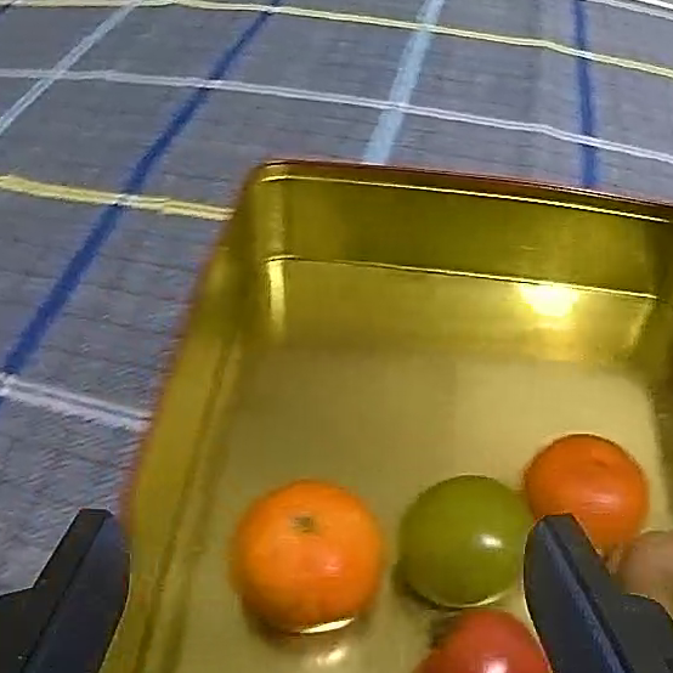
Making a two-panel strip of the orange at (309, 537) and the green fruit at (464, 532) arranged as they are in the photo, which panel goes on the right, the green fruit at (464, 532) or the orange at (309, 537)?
the green fruit
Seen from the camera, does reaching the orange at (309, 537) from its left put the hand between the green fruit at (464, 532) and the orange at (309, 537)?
no
